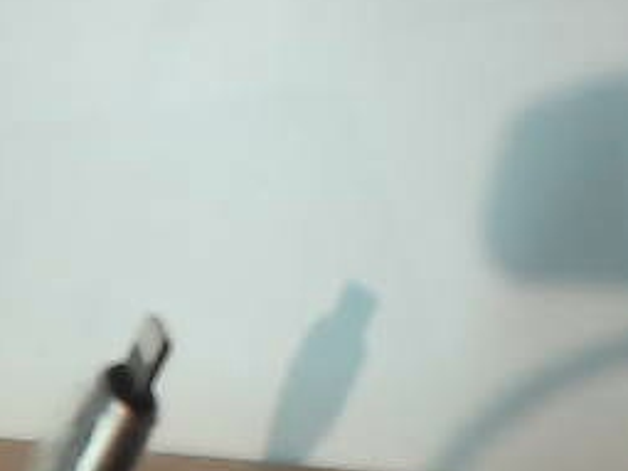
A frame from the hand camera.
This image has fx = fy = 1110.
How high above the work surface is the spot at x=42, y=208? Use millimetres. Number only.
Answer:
0
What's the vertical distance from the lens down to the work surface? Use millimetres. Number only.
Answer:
147
